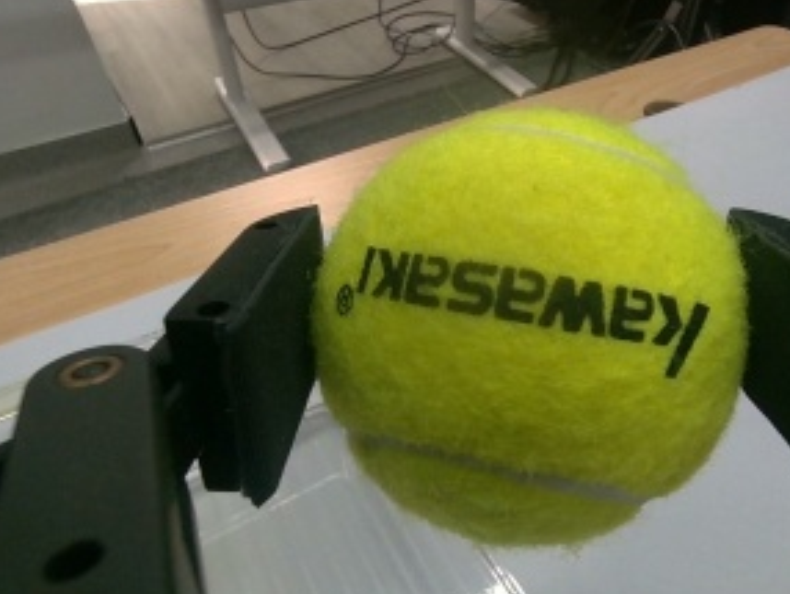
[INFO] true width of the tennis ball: 7 cm
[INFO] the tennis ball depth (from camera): 8 cm
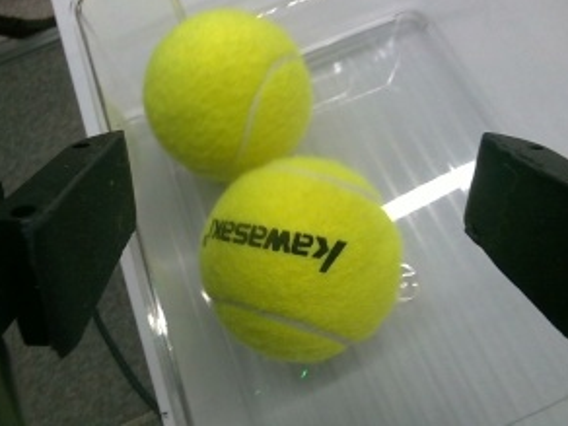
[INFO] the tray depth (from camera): 21 cm
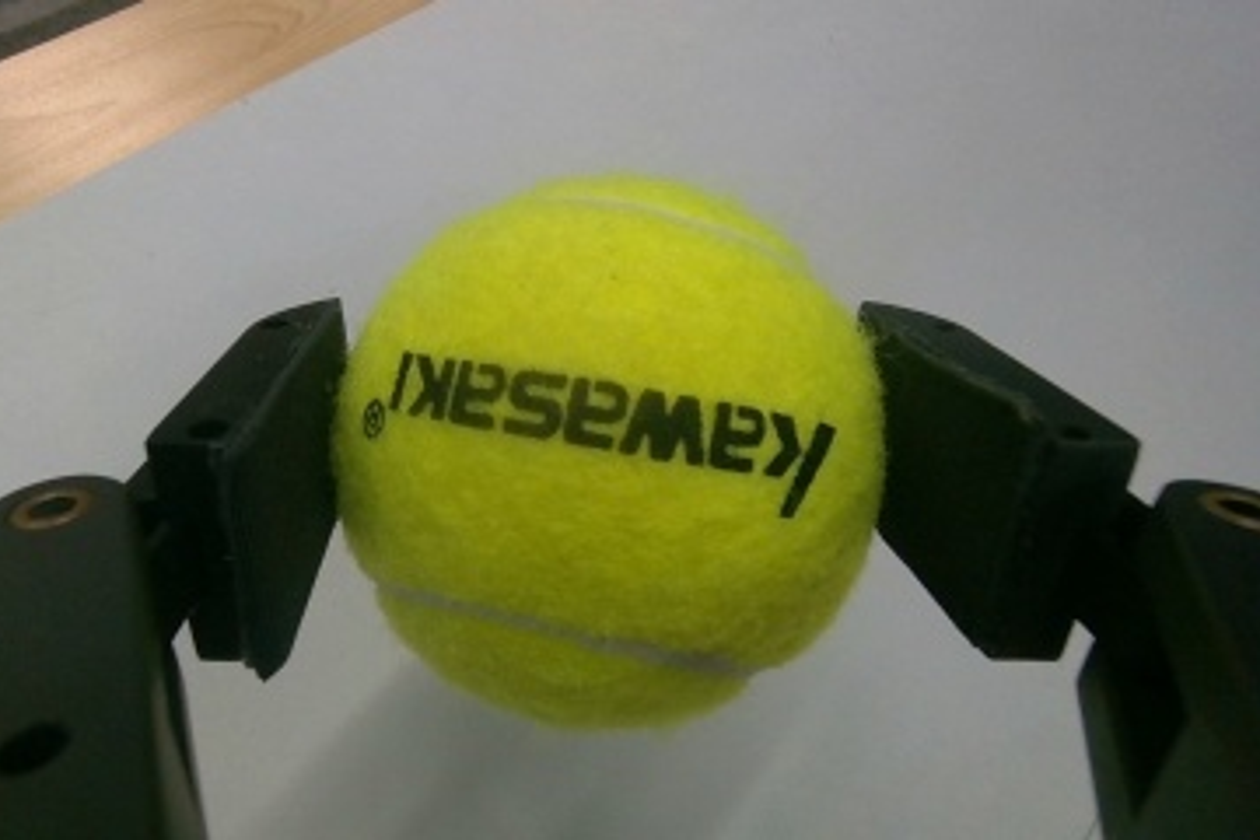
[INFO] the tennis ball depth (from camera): 8 cm
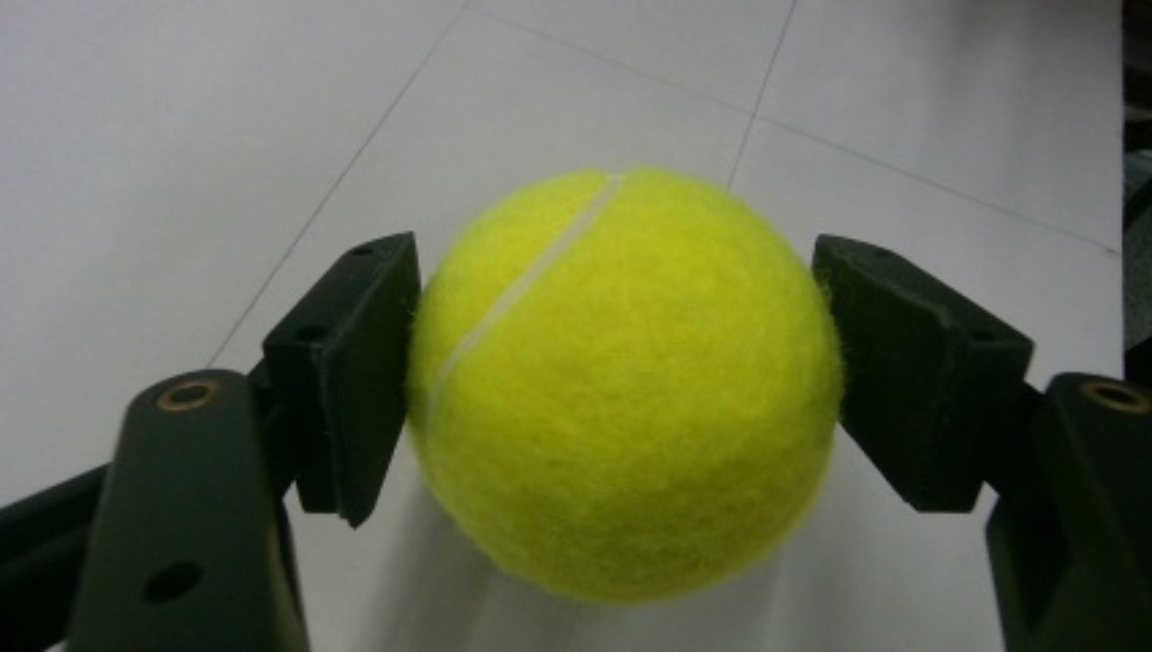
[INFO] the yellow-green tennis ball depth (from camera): 8 cm
